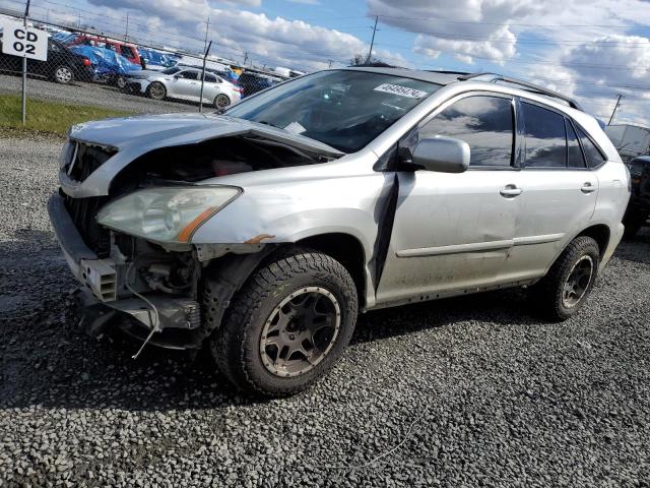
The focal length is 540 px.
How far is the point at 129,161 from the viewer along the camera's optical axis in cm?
254

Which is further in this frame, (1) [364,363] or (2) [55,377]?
(1) [364,363]

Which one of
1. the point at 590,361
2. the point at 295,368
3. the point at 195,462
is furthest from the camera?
the point at 590,361

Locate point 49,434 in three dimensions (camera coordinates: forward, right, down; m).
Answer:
(2.40, -1.22, 0.84)

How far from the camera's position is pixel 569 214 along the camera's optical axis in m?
4.32

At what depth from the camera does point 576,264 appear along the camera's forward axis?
15.5 feet

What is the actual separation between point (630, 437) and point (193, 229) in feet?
9.18

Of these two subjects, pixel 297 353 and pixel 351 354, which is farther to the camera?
pixel 351 354

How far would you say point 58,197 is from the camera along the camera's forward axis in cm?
338

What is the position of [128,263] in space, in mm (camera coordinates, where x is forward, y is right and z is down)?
(2561, -924, 93)

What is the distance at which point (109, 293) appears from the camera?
2.51 m

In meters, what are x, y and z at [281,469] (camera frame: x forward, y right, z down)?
(2.44, -0.19, 1.01)

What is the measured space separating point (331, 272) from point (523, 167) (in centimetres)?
191

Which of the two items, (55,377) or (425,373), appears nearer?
(55,377)

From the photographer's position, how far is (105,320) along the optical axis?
8.09 feet

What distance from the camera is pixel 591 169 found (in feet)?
15.1

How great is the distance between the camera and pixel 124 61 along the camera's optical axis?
76.2ft

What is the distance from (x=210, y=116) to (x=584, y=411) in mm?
3048

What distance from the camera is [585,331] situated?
15.7 feet

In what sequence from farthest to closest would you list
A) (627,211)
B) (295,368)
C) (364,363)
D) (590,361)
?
(627,211) → (590,361) → (364,363) → (295,368)

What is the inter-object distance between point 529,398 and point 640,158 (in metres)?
8.40

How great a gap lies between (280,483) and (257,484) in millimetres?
103

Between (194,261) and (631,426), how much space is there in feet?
9.23
